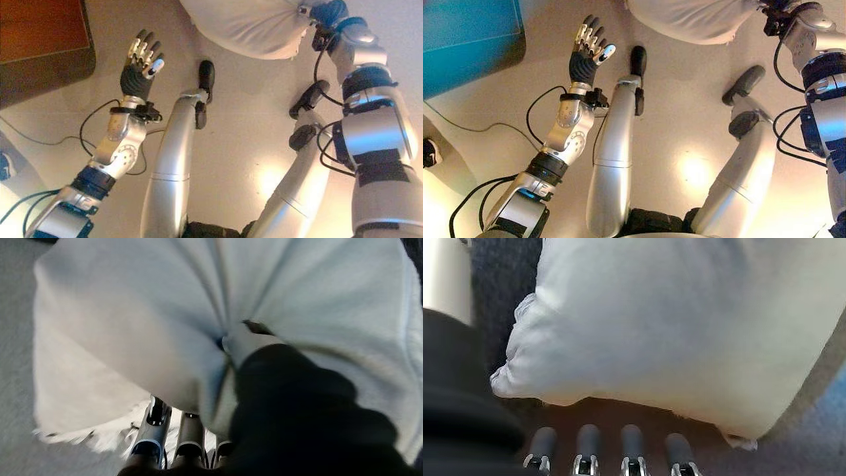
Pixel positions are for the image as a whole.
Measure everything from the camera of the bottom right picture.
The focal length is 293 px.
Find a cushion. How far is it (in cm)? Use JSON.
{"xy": [717, 288], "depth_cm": 27.6}
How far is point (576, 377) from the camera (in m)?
0.292
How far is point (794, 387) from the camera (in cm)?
33.4
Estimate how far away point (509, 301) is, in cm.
31.6
